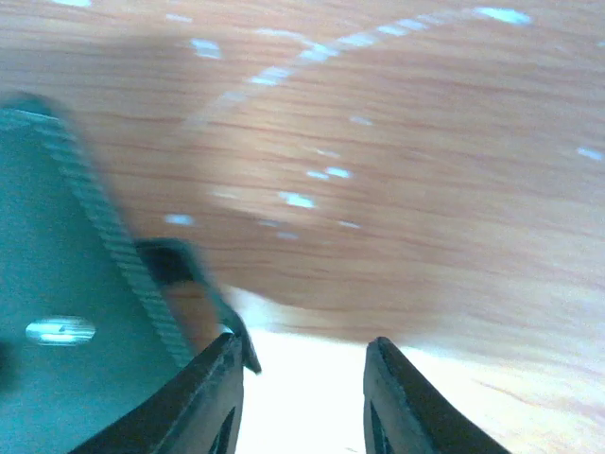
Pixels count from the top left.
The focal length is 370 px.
Question: Tell me how far into the scene pixel [332, 305] sits, measured from the camera.
Answer: The estimated depth of pixel [332, 305] from the camera is 12.3 centimetres.

Question: From where this photo was taken, how far away is pixel [135, 134]?
Answer: The camera is separated from pixel [135, 134] by 12.4 centimetres.

Question: I'd like to know the distance between pixel [79, 319] and pixel [474, 419].
Answer: Measured point to point, pixel [79, 319] and pixel [474, 419] are 13.7 centimetres apart.

Question: Estimate the distance from the camera to pixel [79, 319].
Answer: The range from the camera to pixel [79, 319] is 12.4 centimetres.

Question: Where along the depth axis is pixel [385, 42], counting from the camera?
Answer: Looking through the camera, pixel [385, 42] is about 11.2 centimetres away.

Question: Along the viewing direction, how far away is pixel [555, 55]?
Answer: From the lens, pixel [555, 55] is about 10.7 centimetres away.

Question: What's the z-distance of pixel [76, 271] from the camera?
Answer: Along the camera's viewing axis, pixel [76, 271] is 12.4 centimetres out.

Question: distance from camera to pixel [474, 419]?
Answer: The distance from the camera to pixel [474, 419] is 12.2 centimetres.

